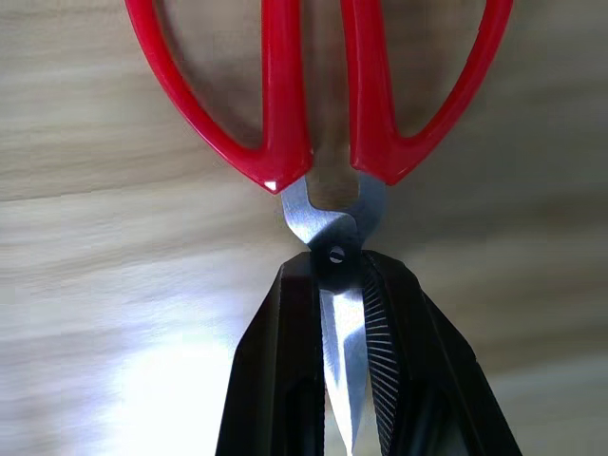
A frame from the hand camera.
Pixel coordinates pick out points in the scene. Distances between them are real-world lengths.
1. Can you estimate how far the point at [68, 424] is from the point at [408, 147]?
approximately 13.1 centimetres
2. Pick the nearer of the point at [54, 203] and the point at [203, 424].
the point at [54, 203]
3. depth of the point at [408, 147]
approximately 8.6 centimetres
4. Based on this photo, what's the distance between the point at [111, 414] and the point at [256, 347]?
approximately 8.4 centimetres
5. Can you tell if the point at [231, 231] is closer to the camera than the point at [256, 347]? Yes or no?
no
